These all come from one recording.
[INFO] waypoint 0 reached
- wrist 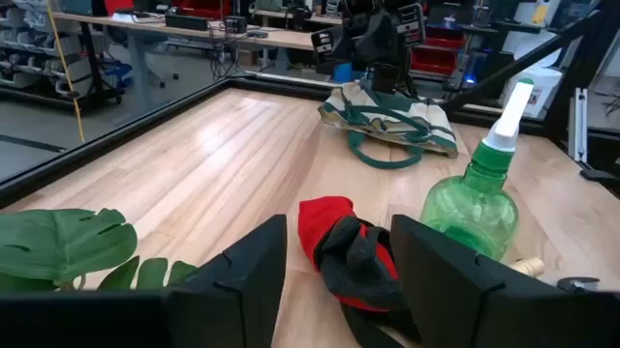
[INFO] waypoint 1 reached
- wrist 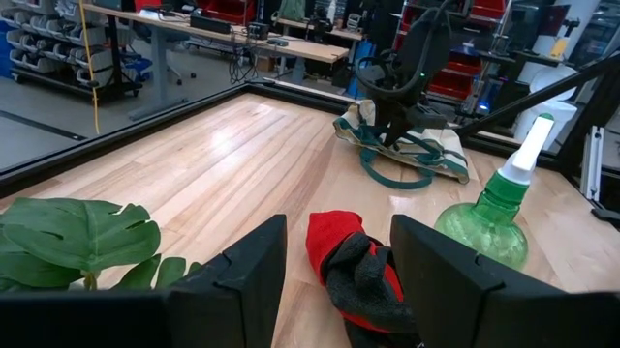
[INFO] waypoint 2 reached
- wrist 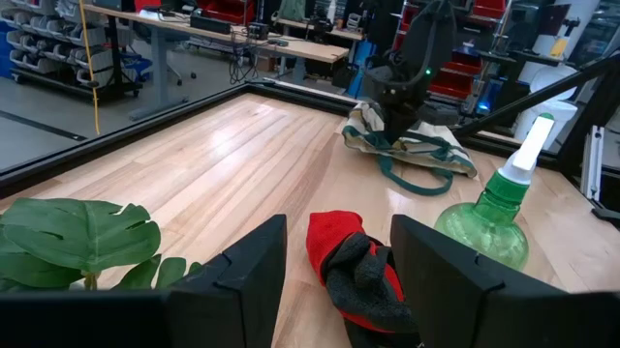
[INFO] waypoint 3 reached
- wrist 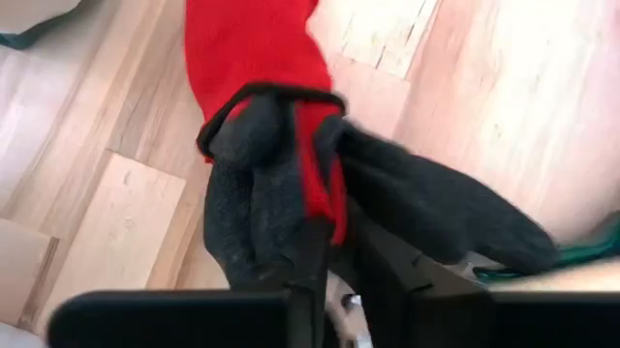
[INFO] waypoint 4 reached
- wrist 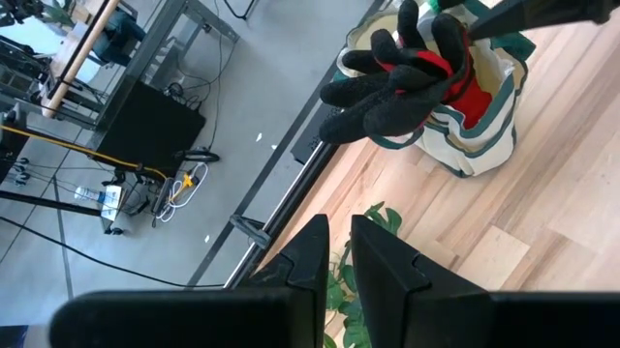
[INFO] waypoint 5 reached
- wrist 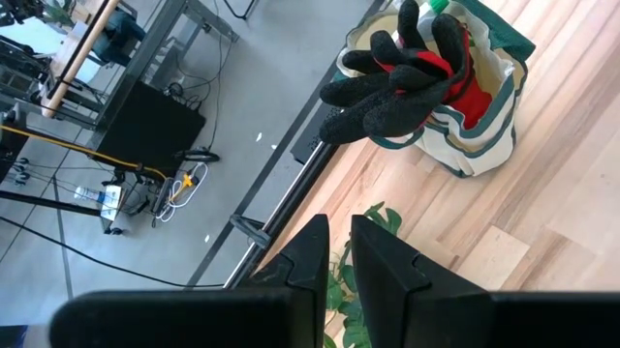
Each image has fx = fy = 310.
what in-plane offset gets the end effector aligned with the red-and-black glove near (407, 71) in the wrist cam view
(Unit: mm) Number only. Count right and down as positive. +69, -49
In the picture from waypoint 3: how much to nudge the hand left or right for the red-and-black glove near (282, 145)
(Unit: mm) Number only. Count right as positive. -21
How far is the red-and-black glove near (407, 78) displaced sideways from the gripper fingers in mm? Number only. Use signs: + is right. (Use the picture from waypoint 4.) +69
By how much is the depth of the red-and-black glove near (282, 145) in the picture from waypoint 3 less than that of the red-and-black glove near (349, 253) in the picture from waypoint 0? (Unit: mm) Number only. 115
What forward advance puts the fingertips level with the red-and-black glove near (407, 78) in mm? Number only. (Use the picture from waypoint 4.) 181
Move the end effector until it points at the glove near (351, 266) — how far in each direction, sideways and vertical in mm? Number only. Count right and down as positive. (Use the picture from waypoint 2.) +19, +94
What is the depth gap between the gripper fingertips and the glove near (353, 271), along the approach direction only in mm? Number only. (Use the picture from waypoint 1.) 105
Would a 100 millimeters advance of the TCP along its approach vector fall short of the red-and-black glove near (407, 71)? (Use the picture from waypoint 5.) Yes
